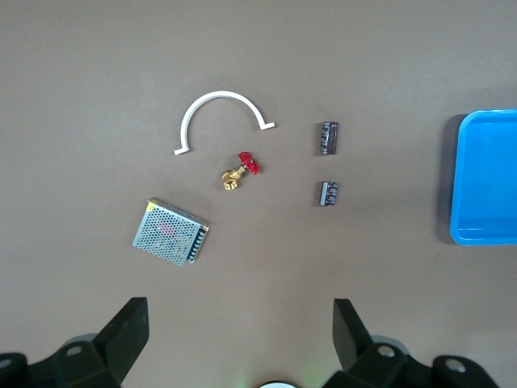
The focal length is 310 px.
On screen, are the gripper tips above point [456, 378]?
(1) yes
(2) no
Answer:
1
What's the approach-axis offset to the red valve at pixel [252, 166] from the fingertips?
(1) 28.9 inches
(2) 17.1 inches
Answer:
2
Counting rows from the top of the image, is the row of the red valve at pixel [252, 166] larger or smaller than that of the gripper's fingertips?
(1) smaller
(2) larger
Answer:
1
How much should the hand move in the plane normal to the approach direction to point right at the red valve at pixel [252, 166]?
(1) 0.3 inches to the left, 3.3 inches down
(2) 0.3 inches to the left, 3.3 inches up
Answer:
2
